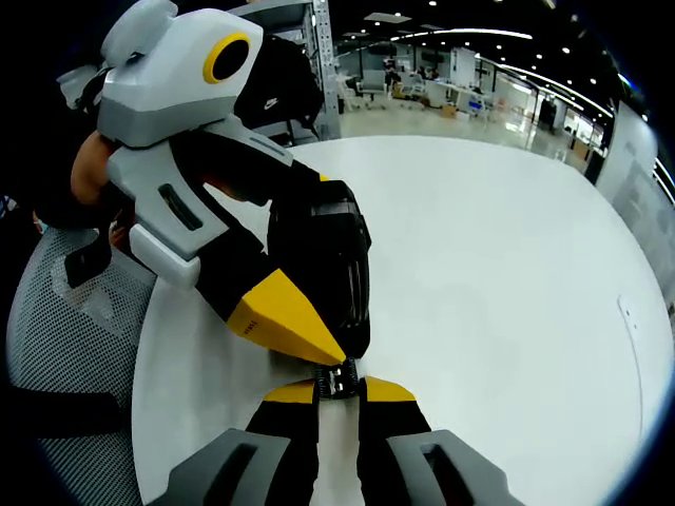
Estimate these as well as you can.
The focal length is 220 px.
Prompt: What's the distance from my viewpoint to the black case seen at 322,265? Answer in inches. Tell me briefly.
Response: Along the camera's viewing axis, the black case seen at 322,265 is 3.5 inches out.

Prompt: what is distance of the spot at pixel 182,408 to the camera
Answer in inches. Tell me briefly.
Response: Looking through the camera, the spot at pixel 182,408 is about 4.5 inches away.

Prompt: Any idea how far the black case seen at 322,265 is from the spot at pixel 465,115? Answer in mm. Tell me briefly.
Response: The black case seen at 322,265 and the spot at pixel 465,115 are 4221 millimeters apart.

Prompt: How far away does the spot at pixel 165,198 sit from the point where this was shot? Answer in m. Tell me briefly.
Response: The spot at pixel 165,198 appears at a camera distance of 0.069 meters.

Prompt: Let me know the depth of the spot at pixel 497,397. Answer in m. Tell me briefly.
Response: The camera is separated from the spot at pixel 497,397 by 0.106 meters.

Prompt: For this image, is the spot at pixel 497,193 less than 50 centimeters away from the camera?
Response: Yes.

